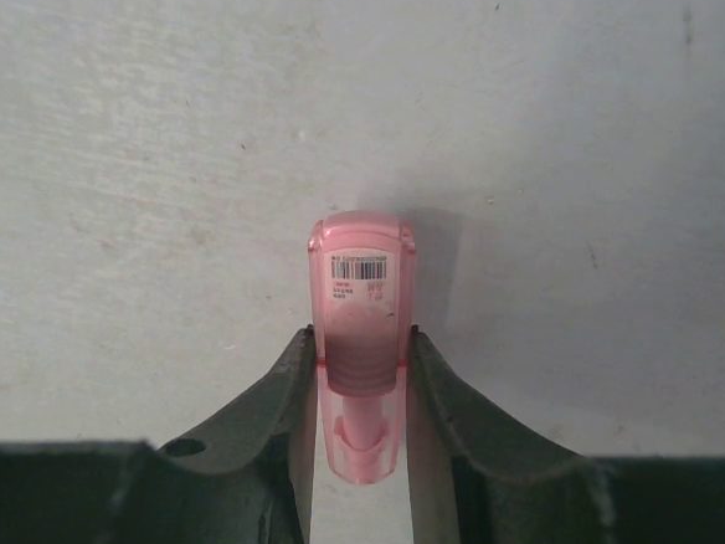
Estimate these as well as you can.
closer to camera (the point at <498, 20> vs the point at <21, 194>): point at <498, 20>
closer to camera (the point at <56, 27> vs the point at <718, 406>): point at <56, 27>
the point at <423, 314> range from camera (cm): 16.0
measured distance the point at <129, 200> to the point at <423, 314> (cm): 9.1
measured distance the point at <21, 194> to the point at <498, 20> (cm): 13.8
